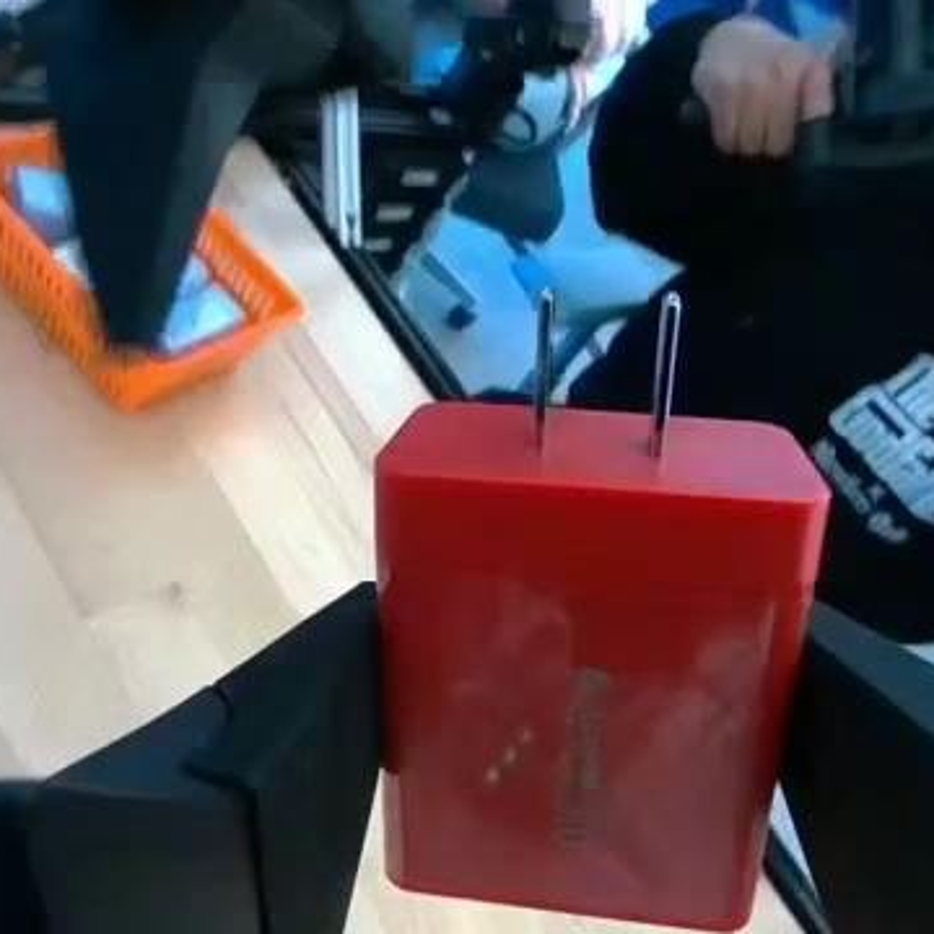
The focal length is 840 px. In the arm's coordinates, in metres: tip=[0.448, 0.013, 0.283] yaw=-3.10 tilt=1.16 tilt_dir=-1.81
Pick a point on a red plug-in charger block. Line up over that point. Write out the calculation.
Red plug-in charger block: at (590, 660)
Spot straight below the gripper: (568, 622)
Offset right in the image ~ -0.007 m (measured parallel to the ground, though from here the point appears right of the landing spot)
Offset up in the image ~ -0.014 m
Image right, in the arm's axes = (cos(yaw), sin(yaw)) = (cos(-3.10), sin(-3.10)) = (-0.999, -0.042)
Image up, in the arm's axes = (-sin(yaw), cos(yaw)) = (0.042, -0.999)
Move = offset right * image right + offset up * image up = -0.007 * (-0.999, -0.042) + (-0.014) * (0.042, -0.999) = (0.006, 0.014) m
Target = tip + move = (0.448, 0.013) + (0.006, 0.014) = (0.454, 0.027) m
Distance to move = sqrt(0.006**2 + 0.014**2) = 0.015 m
Lined up before the move (within 0.02 m)? 0.015 < 0.02, so yes
